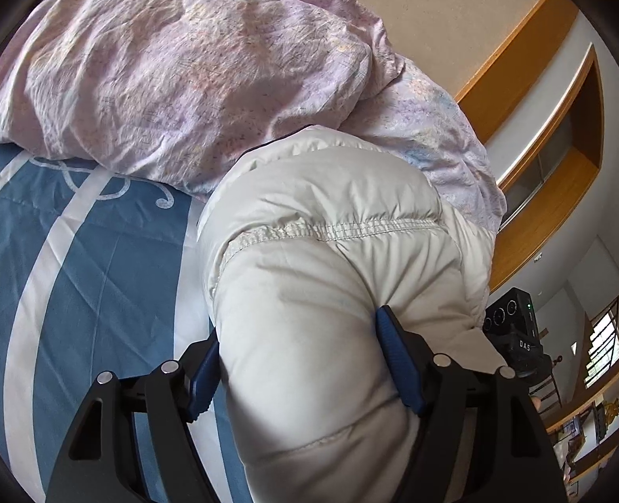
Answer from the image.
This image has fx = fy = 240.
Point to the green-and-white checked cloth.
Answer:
This photo doesn't show any green-and-white checked cloth.
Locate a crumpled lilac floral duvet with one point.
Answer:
column 188, row 82
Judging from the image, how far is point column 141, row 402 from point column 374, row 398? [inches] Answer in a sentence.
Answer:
Point column 141, row 402 and point column 374, row 398 are 3.3 inches apart.
